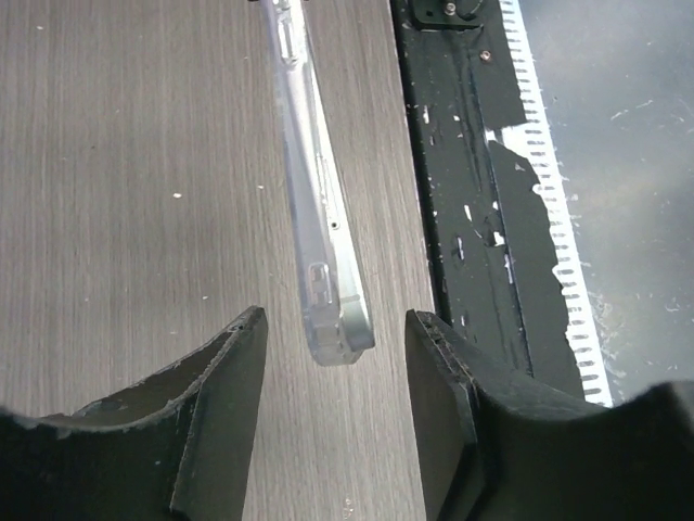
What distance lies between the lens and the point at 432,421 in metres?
0.11

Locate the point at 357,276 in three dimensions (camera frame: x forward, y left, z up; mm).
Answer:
(120, -3, -4)

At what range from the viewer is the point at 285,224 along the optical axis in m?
0.36

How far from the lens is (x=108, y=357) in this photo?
31.5cm

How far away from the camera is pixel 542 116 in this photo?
0.43 metres

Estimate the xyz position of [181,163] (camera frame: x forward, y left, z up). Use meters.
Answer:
(0.360, 0.127, 0.074)

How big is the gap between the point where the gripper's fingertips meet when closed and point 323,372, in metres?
0.20

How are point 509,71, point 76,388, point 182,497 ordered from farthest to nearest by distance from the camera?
point 509,71 > point 76,388 > point 182,497

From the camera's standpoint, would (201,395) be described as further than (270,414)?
No

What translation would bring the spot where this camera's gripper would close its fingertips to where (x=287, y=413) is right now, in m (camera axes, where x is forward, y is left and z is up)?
(0.179, 0.040, -0.088)

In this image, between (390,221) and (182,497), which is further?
(390,221)

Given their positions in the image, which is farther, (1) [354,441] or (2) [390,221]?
(2) [390,221]

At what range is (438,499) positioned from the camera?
0.10 m

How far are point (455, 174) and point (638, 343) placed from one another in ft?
0.69

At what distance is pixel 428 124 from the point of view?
1.345 ft

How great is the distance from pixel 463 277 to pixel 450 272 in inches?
0.45

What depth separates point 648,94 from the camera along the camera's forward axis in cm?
46.5

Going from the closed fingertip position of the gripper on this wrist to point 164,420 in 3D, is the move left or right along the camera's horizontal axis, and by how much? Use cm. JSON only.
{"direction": "left", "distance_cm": 2.4}

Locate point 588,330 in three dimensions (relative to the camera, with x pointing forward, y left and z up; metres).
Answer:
(0.386, -0.201, -0.058)

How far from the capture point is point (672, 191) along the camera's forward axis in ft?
1.44

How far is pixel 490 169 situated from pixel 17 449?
0.41m

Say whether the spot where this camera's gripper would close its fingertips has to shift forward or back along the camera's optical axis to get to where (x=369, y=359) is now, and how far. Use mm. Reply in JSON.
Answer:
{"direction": "forward", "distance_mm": 199}

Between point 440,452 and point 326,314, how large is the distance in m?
0.04

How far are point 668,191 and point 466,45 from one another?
23.7 centimetres

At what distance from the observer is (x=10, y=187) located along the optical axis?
1.087 ft

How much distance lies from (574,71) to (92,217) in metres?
0.45

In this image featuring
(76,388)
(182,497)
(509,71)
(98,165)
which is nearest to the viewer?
(182,497)
